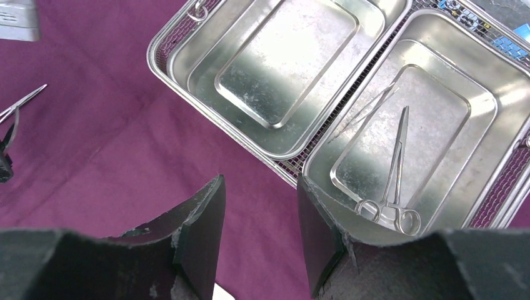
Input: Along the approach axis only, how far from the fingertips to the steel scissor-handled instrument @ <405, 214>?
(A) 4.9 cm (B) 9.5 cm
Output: A
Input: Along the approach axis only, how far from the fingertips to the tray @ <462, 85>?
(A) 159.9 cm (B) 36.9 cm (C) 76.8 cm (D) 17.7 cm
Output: D
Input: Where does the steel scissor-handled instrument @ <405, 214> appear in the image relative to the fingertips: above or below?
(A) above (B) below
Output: B
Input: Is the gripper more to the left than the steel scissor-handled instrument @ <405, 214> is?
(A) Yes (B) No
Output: A
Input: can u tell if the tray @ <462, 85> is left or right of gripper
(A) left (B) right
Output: B
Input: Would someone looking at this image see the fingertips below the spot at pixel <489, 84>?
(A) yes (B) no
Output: A
